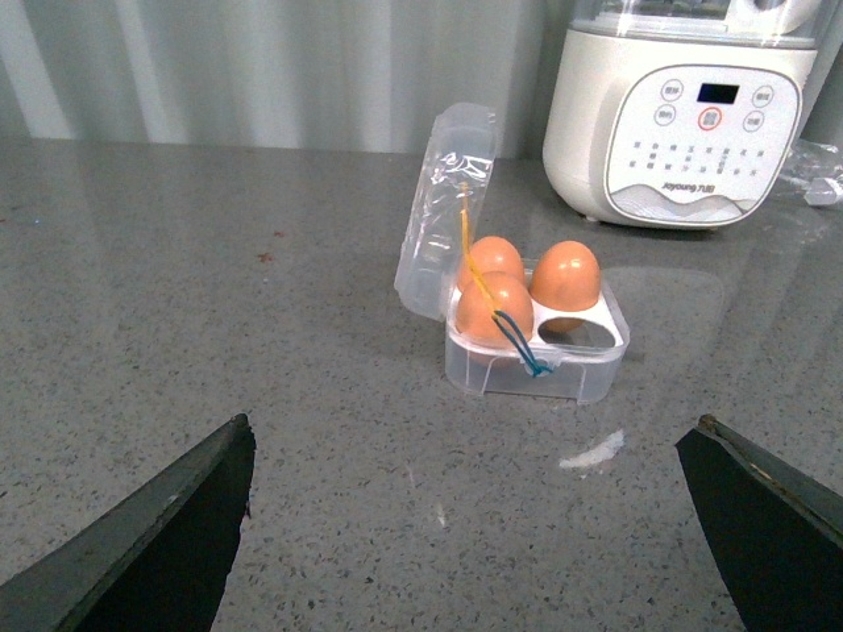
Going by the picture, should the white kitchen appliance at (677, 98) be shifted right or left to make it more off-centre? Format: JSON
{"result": "right"}
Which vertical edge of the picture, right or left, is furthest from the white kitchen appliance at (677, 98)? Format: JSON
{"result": "left"}
